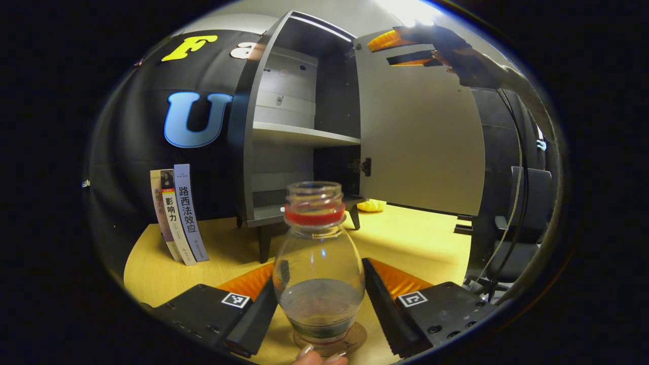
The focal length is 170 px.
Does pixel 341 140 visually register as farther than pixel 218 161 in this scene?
No

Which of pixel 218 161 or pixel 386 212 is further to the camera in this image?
pixel 386 212

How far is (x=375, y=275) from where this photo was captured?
0.106m

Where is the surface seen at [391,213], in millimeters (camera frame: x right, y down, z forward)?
(355, 167, 777)

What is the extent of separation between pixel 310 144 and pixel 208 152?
1.444 feet

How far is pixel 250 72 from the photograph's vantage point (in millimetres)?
289

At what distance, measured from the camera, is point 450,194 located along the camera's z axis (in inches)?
11.89

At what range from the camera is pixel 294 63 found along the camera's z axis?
57.9 centimetres

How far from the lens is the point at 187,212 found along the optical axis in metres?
0.252

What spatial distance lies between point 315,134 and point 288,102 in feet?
1.252

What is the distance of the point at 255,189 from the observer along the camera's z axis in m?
0.561

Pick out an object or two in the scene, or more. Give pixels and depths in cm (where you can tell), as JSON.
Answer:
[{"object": "tabletop", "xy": [416, 243], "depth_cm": 44.5}, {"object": "coaster", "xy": [355, 339]}]

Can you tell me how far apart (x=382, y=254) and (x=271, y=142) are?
50.8 cm

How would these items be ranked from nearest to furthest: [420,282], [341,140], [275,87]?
1. [420,282]
2. [341,140]
3. [275,87]

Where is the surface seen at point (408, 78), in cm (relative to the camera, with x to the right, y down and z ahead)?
(24.9, -35.2, 32.4)

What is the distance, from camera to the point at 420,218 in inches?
26.90

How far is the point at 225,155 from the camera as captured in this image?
60.1 cm

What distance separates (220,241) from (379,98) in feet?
2.370
